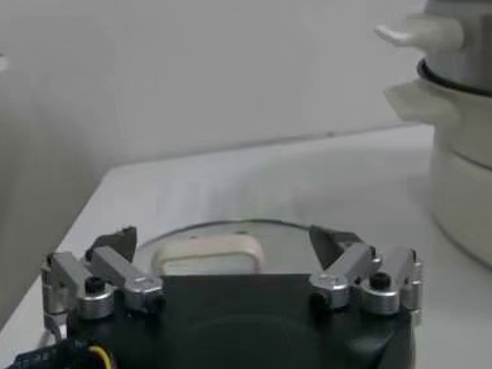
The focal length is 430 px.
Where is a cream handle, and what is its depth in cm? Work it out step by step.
Position in the image: (431, 33)
Edge pixels: (379, 26), (463, 38)
Size in the image = sqrt((463 - 379)^2 + (38 - 26)^2) = 85 px
Physical size ≈ 6.9 cm
Distance from the camera = focal length * physical size / size in the image = 430 * 6.9 / 85 = 34.9 cm
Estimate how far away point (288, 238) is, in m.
0.429
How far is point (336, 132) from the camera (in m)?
0.682
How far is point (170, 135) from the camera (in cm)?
70.8
